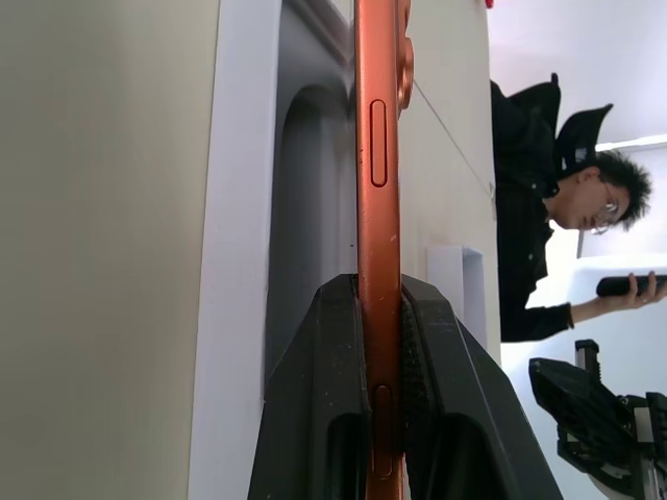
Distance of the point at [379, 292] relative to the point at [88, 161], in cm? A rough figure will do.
Around 6 cm.
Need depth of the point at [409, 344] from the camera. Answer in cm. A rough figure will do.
7 cm, roughly.
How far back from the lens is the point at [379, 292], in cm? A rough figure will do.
About 8 cm.
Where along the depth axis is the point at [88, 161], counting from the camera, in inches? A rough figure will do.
Somewhere near 3 in.
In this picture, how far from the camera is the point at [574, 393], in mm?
The camera is 249 mm from the point at [574, 393].
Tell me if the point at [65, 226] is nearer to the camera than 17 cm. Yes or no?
Yes.
